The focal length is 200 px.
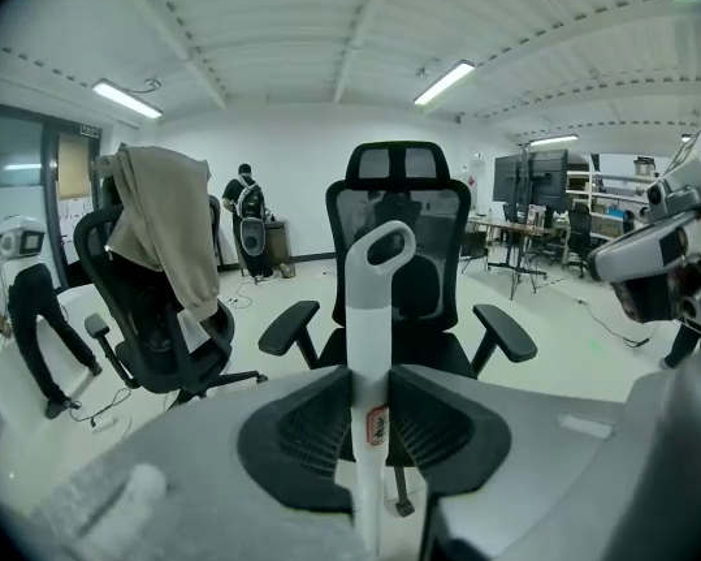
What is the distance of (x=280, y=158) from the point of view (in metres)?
2.758

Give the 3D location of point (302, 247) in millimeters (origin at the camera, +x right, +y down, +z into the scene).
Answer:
(-821, -549, 3281)

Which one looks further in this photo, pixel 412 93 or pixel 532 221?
pixel 412 93

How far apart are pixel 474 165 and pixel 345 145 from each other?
2674 millimetres

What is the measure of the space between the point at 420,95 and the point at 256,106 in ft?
8.405

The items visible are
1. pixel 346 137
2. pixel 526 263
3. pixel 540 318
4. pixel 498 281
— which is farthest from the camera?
pixel 346 137

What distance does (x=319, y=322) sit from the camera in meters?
1.620

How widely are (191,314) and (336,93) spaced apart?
138.66 inches

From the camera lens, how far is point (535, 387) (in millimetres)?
751

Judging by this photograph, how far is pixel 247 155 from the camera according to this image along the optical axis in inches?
103.63

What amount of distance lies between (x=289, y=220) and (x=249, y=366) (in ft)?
8.206

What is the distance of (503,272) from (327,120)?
3.684 meters

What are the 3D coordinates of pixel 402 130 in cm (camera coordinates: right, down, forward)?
(89.8, -269.9, 291.5)

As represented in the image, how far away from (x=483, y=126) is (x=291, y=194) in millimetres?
4309

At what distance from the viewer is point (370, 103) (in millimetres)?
2680

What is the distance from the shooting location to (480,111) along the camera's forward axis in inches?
103.31

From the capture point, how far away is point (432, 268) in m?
0.648

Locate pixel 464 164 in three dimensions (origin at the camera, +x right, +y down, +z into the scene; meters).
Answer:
(2.318, -2.377, 3.257)

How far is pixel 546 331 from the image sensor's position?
112.3cm

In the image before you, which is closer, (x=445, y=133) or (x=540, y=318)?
(x=540, y=318)

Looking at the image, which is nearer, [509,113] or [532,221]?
[532,221]

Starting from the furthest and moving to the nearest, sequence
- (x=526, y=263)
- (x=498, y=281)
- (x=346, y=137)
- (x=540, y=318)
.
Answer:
1. (x=346, y=137)
2. (x=526, y=263)
3. (x=498, y=281)
4. (x=540, y=318)

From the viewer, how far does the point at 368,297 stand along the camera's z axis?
0.314ft
